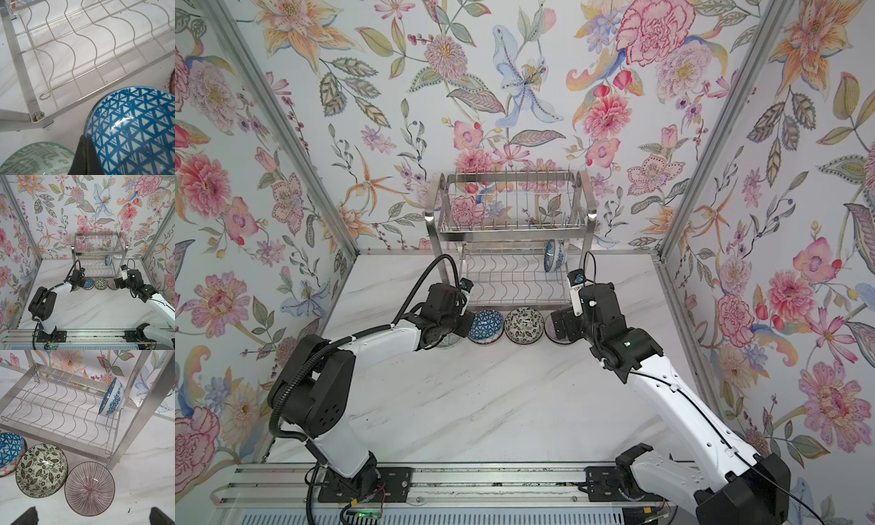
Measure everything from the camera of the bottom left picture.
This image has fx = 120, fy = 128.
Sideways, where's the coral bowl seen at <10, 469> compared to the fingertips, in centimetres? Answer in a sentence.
Relative to the jaws, the side-to-side position of the coral bowl seen at <10, 469> is 18.6 centimetres to the left.
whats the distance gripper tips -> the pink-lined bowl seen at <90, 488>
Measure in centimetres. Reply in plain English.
Straight-line range from the fingertips to the pink-lined bowl seen at <90, 488>: 21.4 centimetres.
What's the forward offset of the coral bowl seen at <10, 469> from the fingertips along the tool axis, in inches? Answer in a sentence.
Counting only the direction the gripper points, the coral bowl seen at <10, 469> is ahead of the jaw tips by 6.1 inches.
